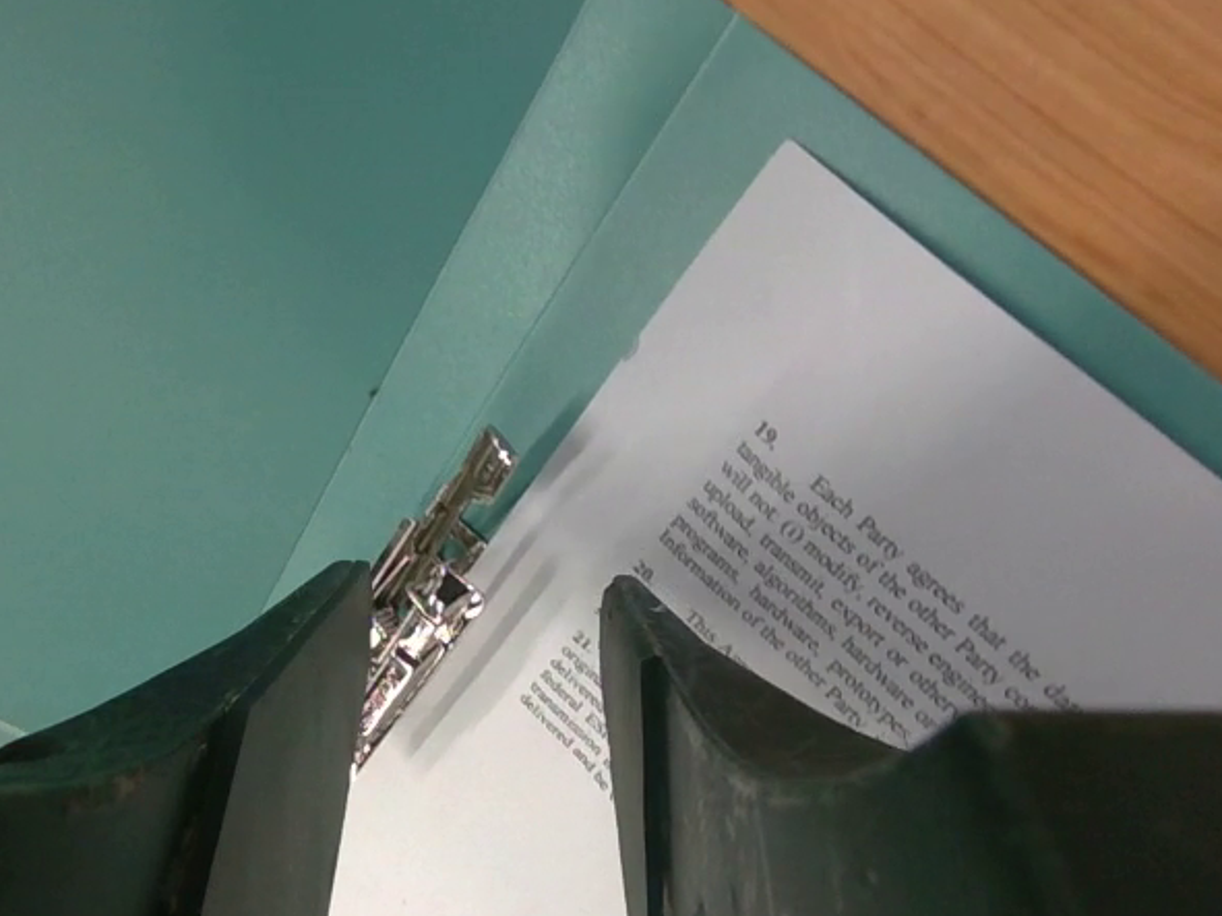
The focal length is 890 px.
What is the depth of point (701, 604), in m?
0.155
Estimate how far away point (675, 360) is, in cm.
14.8
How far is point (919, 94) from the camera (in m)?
0.119
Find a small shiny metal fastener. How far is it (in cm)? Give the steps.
Pixel: (424, 596)
Endpoints: (376, 561), (463, 628)
Span in the image = √((463 - 376)² + (628 - 561)²) = 110 px
Real span ≈ 2.3 cm
Distance from the camera = focal length × real span / span in the image = 890 × 2.3 / 110 = 18.6 cm
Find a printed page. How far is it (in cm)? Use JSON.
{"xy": [863, 478], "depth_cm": 13.3}
